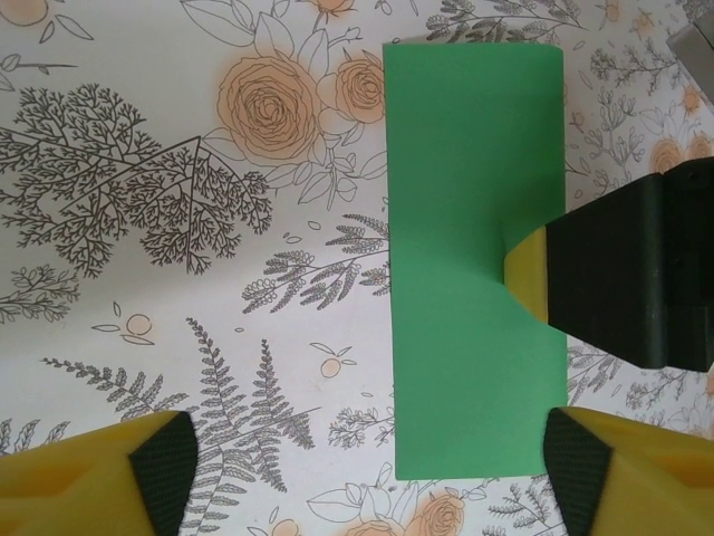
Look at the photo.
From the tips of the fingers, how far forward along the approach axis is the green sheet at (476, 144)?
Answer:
Around 132 millimeters.
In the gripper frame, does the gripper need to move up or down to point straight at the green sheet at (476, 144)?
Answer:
Up.
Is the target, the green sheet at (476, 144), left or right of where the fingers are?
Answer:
Right.
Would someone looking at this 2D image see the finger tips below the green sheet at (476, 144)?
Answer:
Yes.
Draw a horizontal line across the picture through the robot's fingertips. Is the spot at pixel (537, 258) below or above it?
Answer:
Above.
